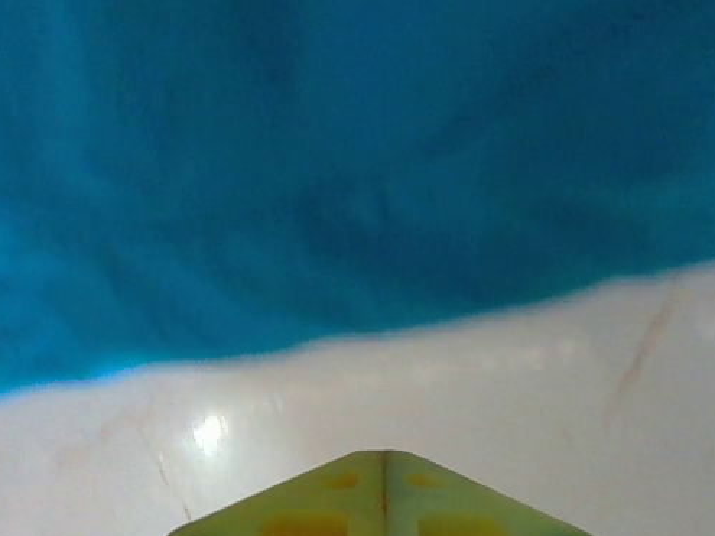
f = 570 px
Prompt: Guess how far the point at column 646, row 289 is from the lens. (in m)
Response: 0.112 meters.

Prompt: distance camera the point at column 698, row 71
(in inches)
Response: 3.7 inches.

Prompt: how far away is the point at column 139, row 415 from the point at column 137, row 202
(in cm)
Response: 6.5 centimeters.

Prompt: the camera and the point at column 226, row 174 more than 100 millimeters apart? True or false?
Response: True.

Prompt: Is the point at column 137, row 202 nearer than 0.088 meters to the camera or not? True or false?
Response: False.

